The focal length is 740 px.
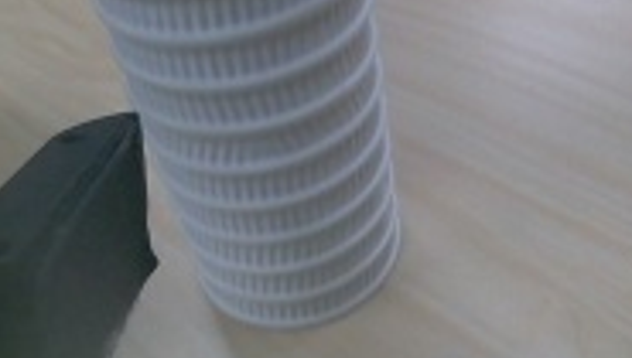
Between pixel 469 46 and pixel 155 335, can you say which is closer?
pixel 155 335

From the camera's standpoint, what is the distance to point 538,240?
0.893 ft

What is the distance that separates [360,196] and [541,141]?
0.361 ft

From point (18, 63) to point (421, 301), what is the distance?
0.276 meters

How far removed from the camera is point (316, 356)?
25.2 cm

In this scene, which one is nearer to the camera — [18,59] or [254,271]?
[254,271]

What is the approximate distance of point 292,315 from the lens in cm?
25.7

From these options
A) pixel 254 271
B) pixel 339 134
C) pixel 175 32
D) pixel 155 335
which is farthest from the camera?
pixel 155 335

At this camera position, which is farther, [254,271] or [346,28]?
[254,271]

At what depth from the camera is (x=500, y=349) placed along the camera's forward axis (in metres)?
0.244

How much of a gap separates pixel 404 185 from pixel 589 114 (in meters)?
0.088

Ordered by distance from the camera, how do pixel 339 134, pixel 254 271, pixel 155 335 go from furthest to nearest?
pixel 155 335 > pixel 254 271 > pixel 339 134

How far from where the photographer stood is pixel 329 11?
190mm

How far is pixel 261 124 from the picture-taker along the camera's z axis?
0.652ft

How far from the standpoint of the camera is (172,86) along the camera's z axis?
19.2cm

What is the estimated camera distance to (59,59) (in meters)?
0.412

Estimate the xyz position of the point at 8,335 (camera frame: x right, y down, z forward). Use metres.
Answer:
(-0.028, 0.014, 0.070)

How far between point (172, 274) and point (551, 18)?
225 mm

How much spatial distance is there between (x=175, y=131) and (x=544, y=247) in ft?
0.466

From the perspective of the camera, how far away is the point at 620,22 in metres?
0.358

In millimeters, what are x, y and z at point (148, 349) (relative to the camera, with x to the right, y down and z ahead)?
(-58, 59, 265)

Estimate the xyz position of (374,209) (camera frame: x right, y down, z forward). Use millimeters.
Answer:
(19, 10, 247)

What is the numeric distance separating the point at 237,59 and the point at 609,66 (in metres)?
0.217
